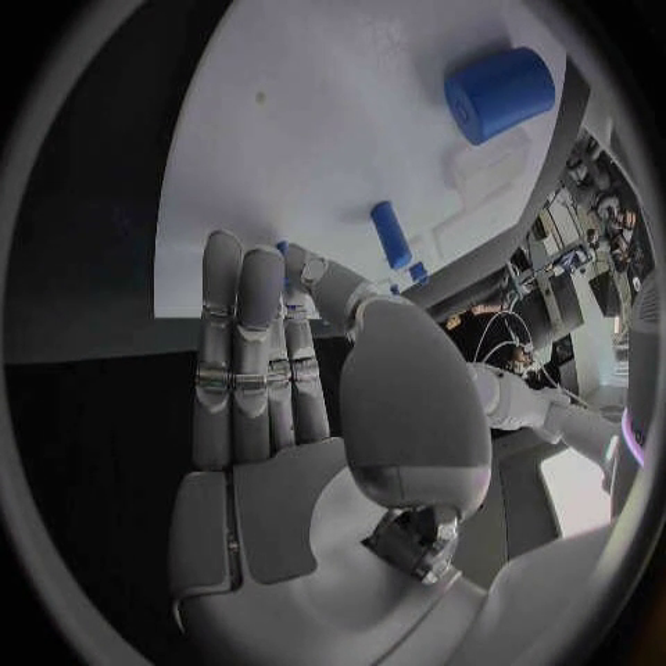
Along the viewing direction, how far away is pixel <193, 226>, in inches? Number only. 3.4
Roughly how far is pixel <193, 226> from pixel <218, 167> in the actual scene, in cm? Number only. 3.8
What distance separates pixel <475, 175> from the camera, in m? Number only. 0.111
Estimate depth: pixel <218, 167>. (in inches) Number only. 2.5
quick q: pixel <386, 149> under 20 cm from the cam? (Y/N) Y
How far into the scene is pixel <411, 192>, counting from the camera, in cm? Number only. 12.6
